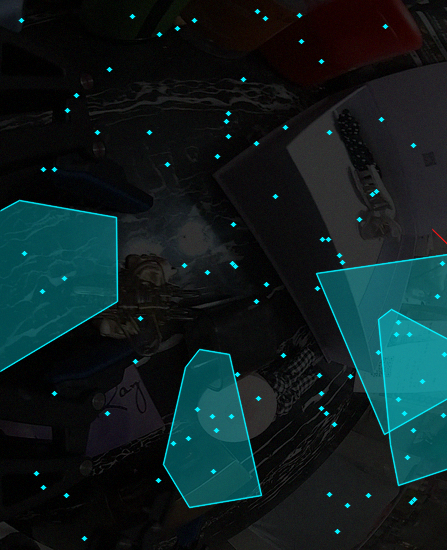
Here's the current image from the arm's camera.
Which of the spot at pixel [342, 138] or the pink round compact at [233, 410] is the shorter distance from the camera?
The pink round compact at [233, 410] sits closer.
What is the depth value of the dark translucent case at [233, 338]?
Somewhere near 119 mm.
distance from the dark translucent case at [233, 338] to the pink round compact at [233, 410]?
~53 mm
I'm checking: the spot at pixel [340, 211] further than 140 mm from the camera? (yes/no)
yes
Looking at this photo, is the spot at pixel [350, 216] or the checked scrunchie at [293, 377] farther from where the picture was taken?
The spot at pixel [350, 216] is more distant.
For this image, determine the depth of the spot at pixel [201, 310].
Close to 123 mm.
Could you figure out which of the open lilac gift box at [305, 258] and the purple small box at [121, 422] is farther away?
The open lilac gift box sits farther back.
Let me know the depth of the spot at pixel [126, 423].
Looks like 108 mm.
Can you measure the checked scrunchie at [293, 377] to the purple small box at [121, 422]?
About 130 mm apart.
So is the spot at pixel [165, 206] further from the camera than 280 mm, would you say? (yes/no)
no
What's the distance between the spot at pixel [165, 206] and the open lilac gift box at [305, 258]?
91 mm
